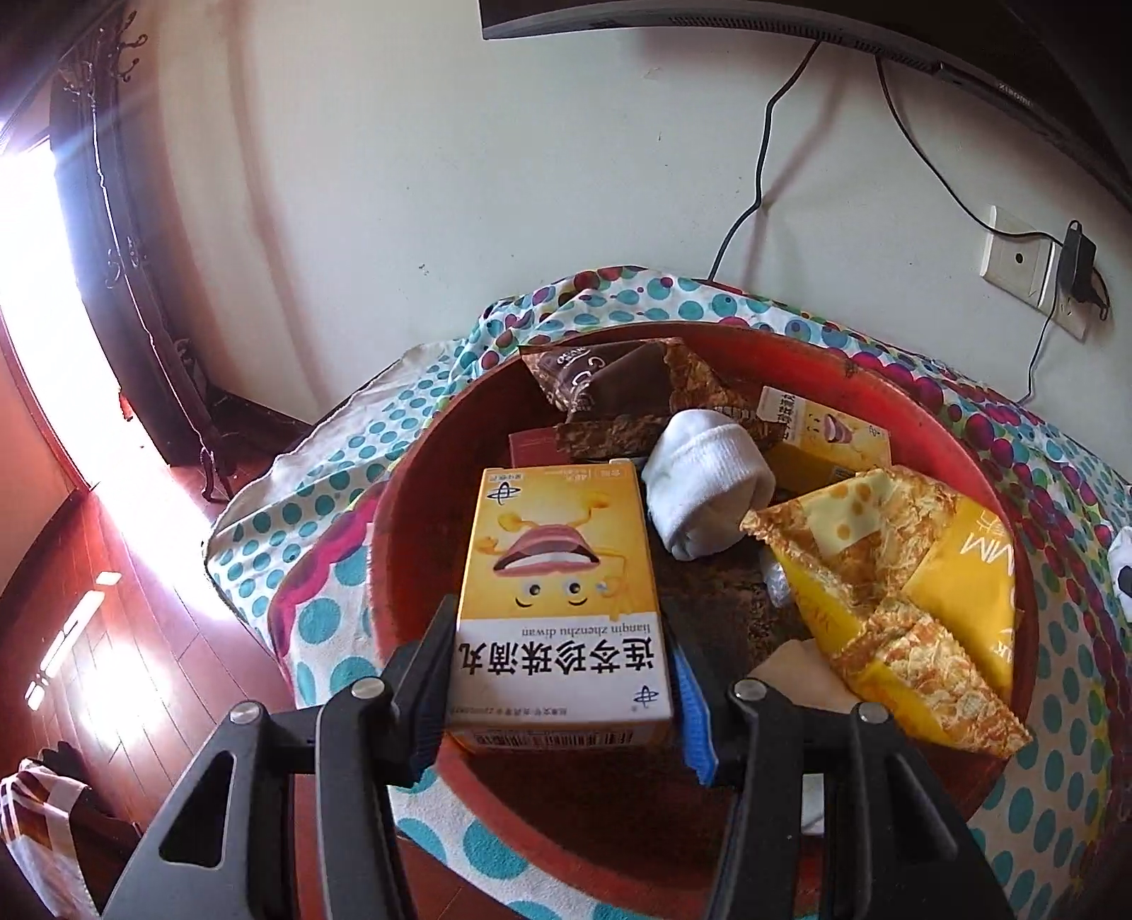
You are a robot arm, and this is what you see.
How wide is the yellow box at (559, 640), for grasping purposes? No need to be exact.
5cm
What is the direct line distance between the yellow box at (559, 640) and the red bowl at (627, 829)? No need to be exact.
8cm
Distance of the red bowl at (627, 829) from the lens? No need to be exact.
11cm
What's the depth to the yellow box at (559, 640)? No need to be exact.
10cm
